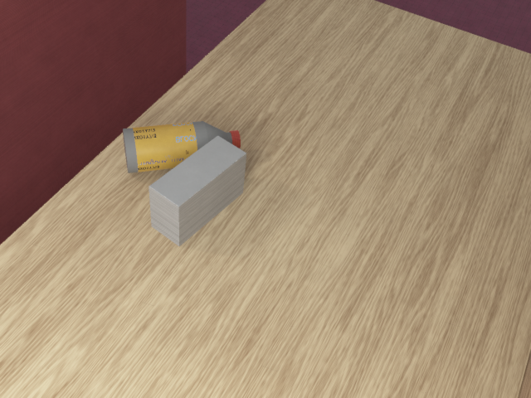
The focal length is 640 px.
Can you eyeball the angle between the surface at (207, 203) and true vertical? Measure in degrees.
0°
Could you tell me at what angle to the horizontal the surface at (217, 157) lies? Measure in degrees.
0°
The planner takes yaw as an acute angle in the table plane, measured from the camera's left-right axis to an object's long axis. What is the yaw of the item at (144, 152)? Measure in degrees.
14°
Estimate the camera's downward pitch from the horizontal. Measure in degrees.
47°
